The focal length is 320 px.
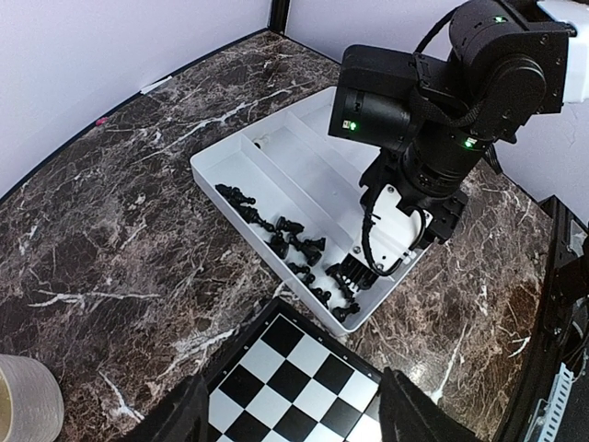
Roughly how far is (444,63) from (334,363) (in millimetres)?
278

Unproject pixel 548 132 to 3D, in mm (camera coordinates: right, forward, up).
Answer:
(488, 432, 168)

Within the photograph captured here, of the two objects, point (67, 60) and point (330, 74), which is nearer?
point (67, 60)

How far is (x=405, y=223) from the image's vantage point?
25.9 cm

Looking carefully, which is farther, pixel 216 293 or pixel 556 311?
pixel 556 311

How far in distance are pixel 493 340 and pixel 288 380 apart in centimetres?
27.4

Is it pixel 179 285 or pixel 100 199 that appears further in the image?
pixel 100 199

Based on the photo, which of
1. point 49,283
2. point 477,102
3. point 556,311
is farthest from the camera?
point 556,311

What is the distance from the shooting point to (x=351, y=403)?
26.7cm

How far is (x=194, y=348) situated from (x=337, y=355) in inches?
5.58

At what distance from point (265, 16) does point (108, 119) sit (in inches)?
16.97

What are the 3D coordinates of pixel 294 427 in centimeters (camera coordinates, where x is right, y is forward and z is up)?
(0.7, 25.0, -18.9)

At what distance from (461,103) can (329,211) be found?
0.23 metres

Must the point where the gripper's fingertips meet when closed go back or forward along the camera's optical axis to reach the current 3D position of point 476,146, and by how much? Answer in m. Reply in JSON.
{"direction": "forward", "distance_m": 0.098}

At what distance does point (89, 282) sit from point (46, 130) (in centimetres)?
25.6

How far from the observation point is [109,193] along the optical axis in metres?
0.36

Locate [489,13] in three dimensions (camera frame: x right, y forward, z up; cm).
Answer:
(12.4, 13.6, 12.8)

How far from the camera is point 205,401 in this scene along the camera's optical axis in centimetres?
8.2

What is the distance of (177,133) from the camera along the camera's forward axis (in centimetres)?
42.1

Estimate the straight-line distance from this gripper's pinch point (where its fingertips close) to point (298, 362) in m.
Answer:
0.21

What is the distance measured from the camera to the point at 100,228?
0.34 meters

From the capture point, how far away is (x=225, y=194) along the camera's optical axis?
14.70 inches

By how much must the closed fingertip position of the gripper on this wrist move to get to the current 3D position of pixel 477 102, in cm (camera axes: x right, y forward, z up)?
(11.1, 6.3, 12.5)

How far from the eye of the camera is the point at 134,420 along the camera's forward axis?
0.798ft

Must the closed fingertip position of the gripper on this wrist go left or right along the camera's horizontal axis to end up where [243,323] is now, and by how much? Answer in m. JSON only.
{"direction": "left", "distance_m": 0.047}

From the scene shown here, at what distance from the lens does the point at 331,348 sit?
0.962 ft

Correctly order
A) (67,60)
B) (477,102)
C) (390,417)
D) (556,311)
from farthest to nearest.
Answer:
1. (556,311)
2. (67,60)
3. (477,102)
4. (390,417)
